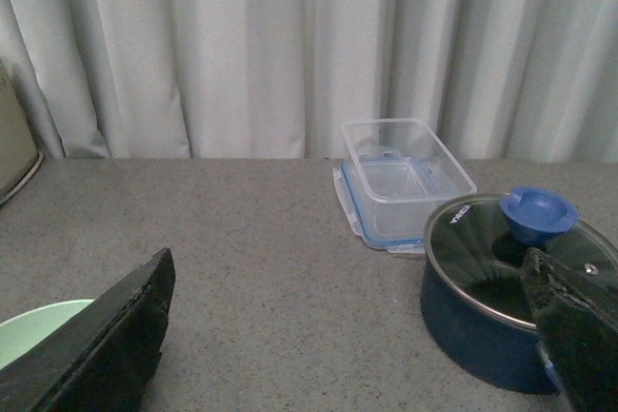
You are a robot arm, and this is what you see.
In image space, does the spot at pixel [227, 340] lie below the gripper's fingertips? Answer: yes
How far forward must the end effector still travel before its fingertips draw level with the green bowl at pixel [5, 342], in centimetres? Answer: about 13.9 cm
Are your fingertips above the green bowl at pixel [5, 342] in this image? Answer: yes
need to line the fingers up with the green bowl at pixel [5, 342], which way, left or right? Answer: left
